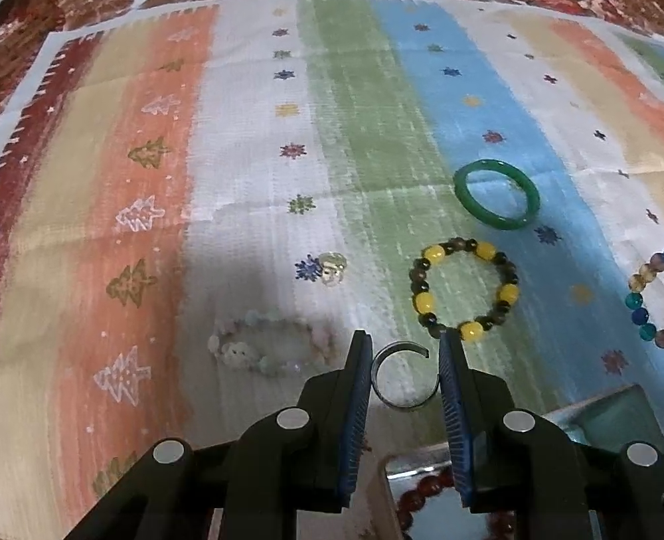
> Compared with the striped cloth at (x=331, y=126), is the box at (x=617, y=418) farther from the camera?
nope
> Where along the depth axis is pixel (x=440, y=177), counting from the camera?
It's roughly 32.9 cm from the lens.
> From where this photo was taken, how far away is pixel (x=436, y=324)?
Its depth is about 25.5 cm.
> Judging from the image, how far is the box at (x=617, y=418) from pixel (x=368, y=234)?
It's about 20.6 cm.
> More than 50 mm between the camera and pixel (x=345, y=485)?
yep
